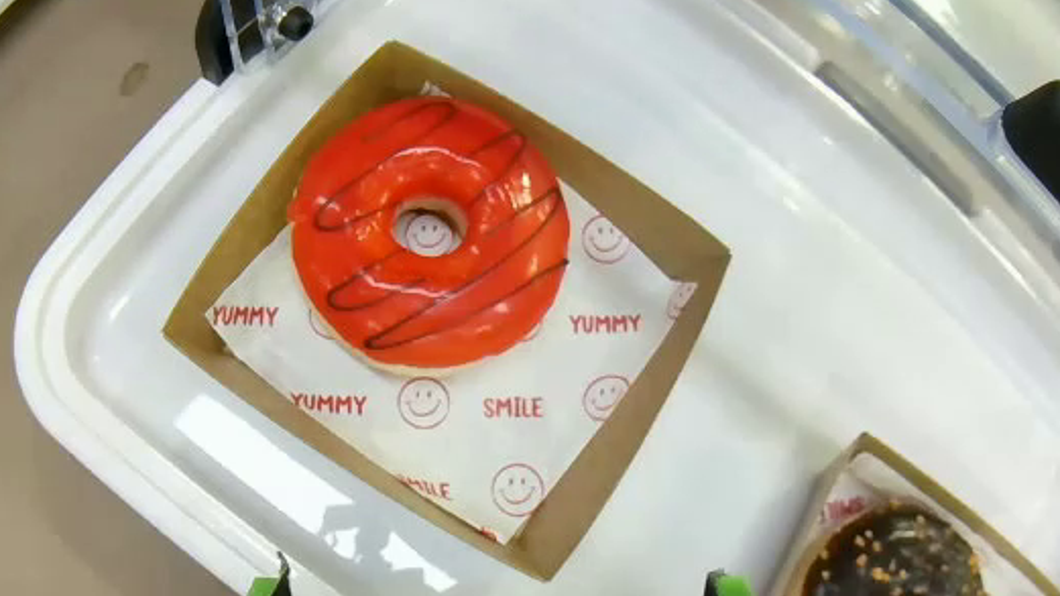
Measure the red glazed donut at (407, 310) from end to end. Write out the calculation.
Physical span ≈ 8.7 cm
Edges: (298, 274), (560, 192)
Apparent span = √((560 − 298)² + (274 − 192)²) = 275 px
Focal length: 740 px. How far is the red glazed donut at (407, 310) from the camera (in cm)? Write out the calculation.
Depth = focal length × physical span / apparent span = 740 × 8.7 / 275 = 23.4 cm
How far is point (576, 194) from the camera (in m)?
0.258
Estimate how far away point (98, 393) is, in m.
0.221
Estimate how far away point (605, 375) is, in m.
0.257
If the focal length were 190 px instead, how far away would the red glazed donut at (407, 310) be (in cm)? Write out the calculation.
Depth = focal length × physical span / apparent span = 190 × 8.7 / 275 = 6.0 cm
